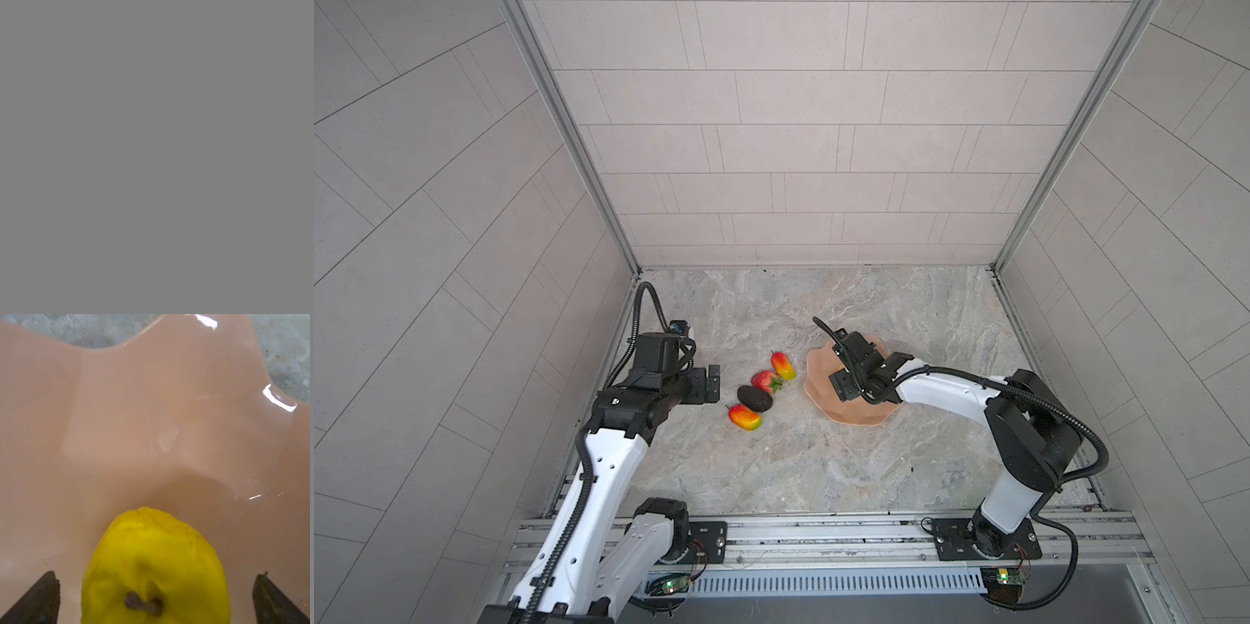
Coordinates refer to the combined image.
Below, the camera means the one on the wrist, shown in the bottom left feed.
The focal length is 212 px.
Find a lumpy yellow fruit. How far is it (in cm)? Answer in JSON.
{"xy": [155, 574], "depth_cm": 8.1}
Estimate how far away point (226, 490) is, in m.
0.14
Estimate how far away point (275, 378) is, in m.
0.17
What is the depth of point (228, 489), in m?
0.14
